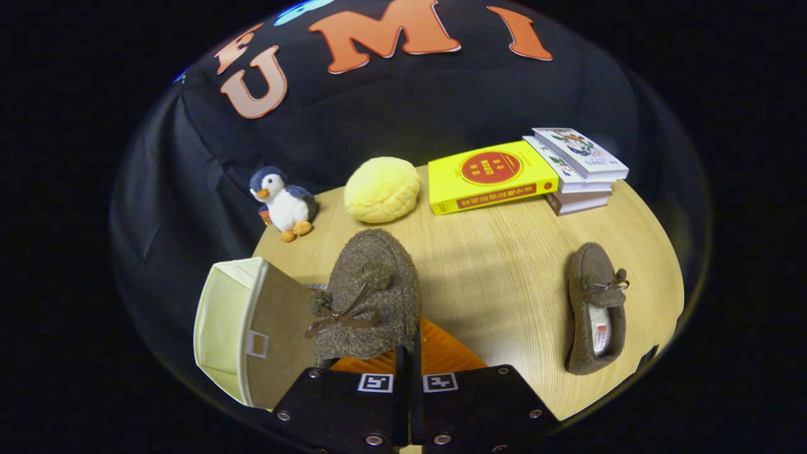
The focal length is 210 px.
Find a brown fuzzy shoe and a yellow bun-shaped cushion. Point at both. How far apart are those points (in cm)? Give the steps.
Brown fuzzy shoe: pixel (369, 296), depth ≈ 12.9 cm
Yellow bun-shaped cushion: pixel (381, 189), depth ≈ 38.3 cm
Gap across the image ≈ 14.9 cm
Depth gap = 38.3 − 12.9 = 25.4 cm
Total distance = √(gap across the image² + depth gap²) = √(14.9² + 25.4²) = 29.4 cm
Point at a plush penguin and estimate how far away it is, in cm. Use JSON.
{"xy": [284, 202], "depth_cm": 46.1}
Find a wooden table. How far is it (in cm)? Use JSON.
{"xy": [504, 265], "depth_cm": 31.0}
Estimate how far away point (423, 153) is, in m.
0.588
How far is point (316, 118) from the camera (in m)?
0.502
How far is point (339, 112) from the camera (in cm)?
48.5
